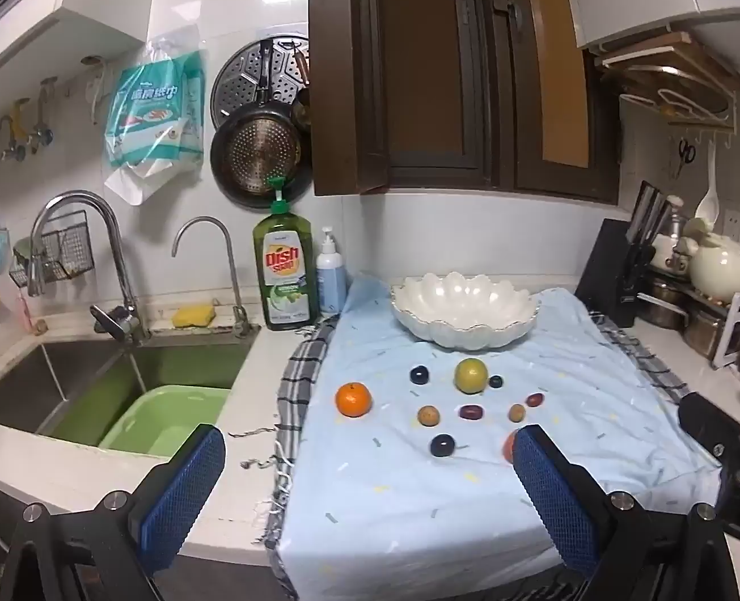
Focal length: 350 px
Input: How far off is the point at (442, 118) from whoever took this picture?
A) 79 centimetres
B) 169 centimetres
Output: A
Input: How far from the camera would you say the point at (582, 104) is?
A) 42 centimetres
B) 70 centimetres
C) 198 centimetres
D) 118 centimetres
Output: B
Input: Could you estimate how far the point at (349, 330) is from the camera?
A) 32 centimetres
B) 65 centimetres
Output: B
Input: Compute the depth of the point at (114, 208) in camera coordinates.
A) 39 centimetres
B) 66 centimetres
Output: B
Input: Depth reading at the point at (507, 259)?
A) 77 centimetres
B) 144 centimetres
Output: A
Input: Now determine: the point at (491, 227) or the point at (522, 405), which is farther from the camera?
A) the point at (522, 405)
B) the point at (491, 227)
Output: B
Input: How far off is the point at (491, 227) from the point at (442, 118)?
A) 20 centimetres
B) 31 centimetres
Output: B
